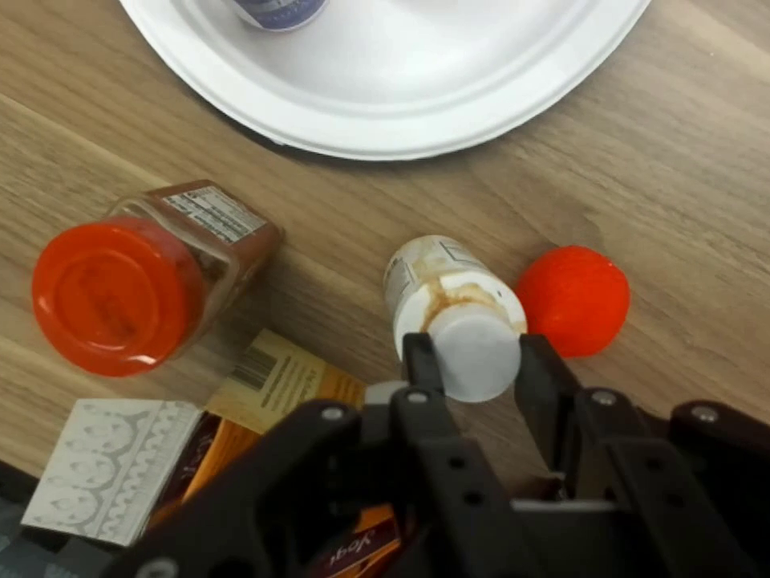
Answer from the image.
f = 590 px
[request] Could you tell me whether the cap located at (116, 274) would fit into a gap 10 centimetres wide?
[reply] Yes
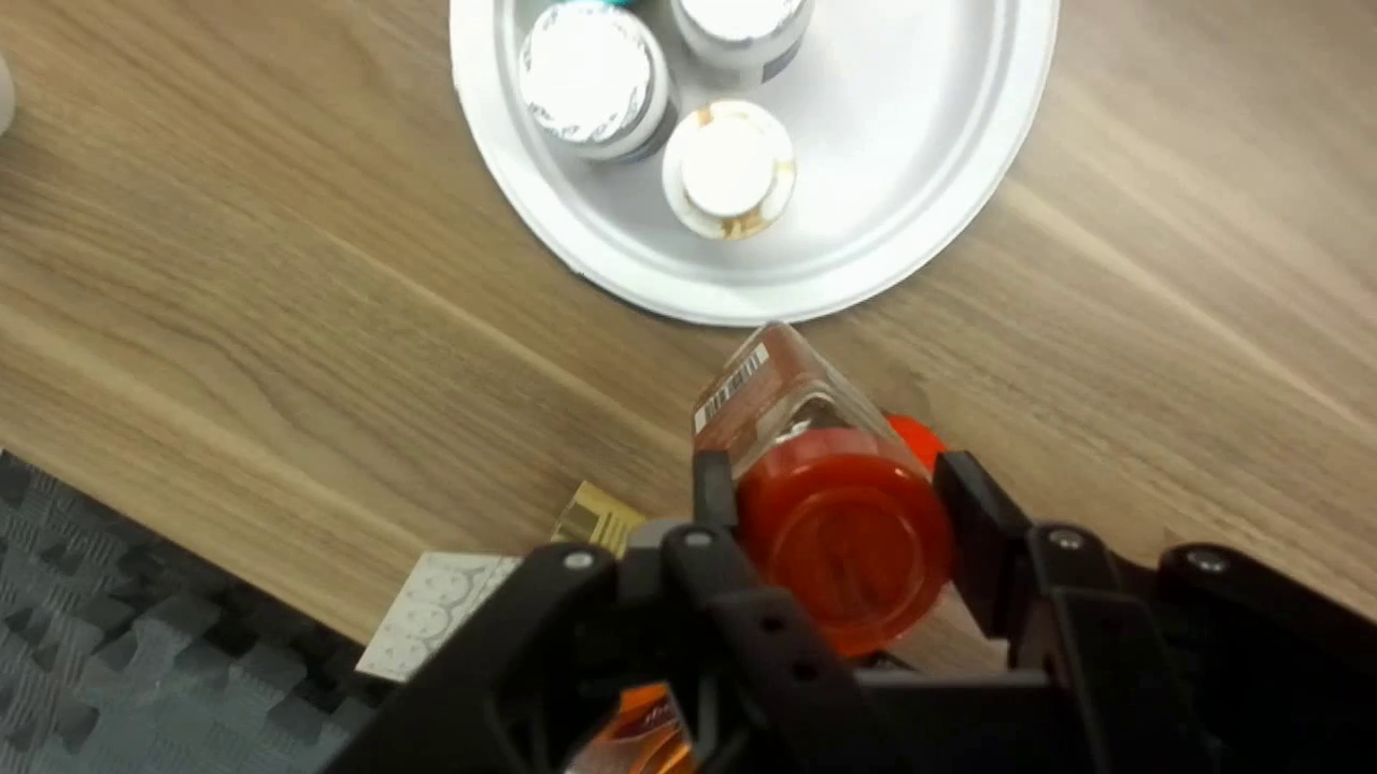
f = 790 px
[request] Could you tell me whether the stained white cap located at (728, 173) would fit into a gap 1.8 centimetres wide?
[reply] No
